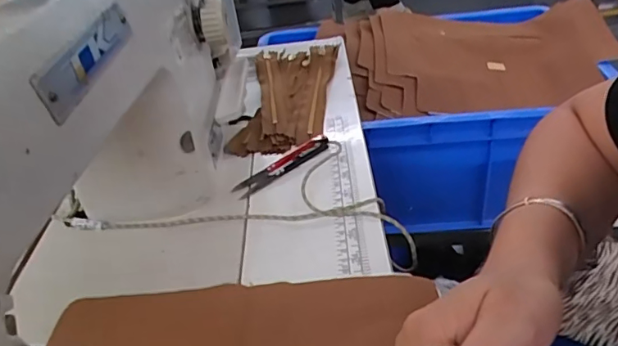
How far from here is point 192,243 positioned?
40.6 centimetres

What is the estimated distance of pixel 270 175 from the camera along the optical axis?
1.513 ft

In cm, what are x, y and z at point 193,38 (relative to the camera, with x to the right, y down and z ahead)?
(-9.7, -11.4, 42.5)

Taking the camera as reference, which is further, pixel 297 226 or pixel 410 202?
pixel 410 202

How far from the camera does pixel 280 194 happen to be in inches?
17.39

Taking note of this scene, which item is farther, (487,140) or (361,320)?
(487,140)

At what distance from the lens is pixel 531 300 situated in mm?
237

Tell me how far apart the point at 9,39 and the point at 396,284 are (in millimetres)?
268

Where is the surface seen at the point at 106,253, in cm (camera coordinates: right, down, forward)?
(-16.5, 6.6, 41.3)

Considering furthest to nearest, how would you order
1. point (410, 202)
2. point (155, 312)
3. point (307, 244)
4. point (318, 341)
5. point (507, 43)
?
point (507, 43)
point (410, 202)
point (307, 244)
point (155, 312)
point (318, 341)

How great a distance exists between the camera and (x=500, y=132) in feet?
2.103

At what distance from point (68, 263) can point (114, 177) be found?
0.079 m

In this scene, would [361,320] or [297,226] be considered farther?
[297,226]

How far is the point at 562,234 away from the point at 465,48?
536 millimetres

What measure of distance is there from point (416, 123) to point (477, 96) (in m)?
0.166

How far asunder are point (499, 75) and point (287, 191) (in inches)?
18.53

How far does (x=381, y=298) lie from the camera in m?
0.344

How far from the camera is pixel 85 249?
16.34 inches

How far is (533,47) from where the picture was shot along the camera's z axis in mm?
789

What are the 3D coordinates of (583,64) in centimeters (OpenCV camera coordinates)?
(42.6, -17.0, 78.5)

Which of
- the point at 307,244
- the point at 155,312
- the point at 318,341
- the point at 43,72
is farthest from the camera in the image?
the point at 307,244

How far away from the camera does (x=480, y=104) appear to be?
2.464ft

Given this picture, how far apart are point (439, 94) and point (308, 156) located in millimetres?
330
